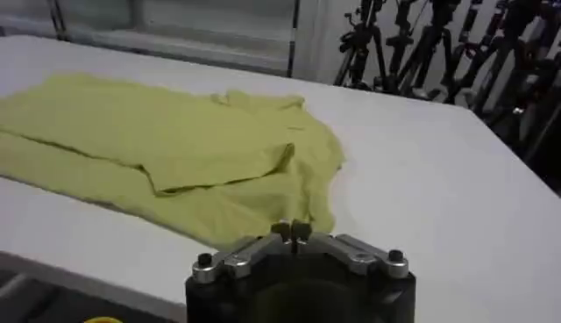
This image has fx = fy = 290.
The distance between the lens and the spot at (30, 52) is 27.2 inches.
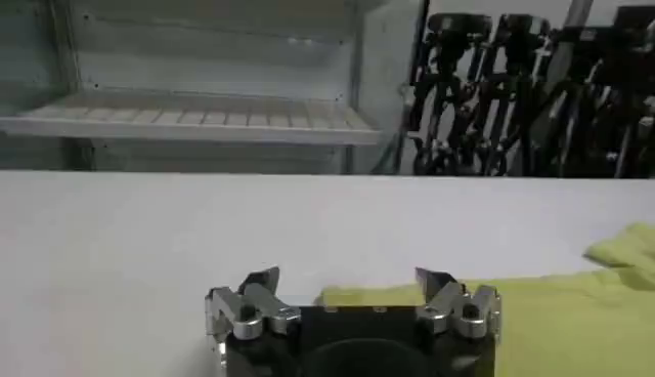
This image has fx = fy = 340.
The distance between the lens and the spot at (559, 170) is 46.3 inches.
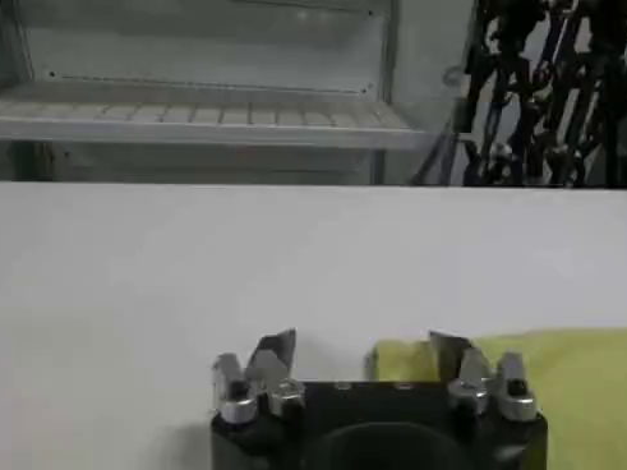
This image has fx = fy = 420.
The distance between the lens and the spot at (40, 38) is 40.7 inches.
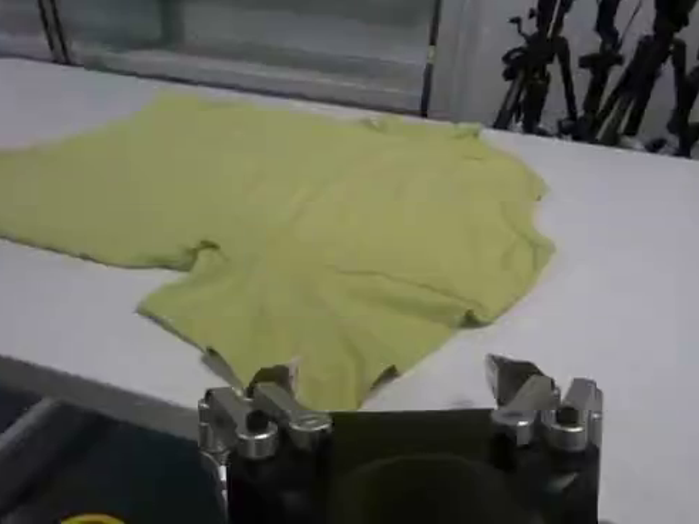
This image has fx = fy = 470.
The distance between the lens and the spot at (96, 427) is 43.2 inches.
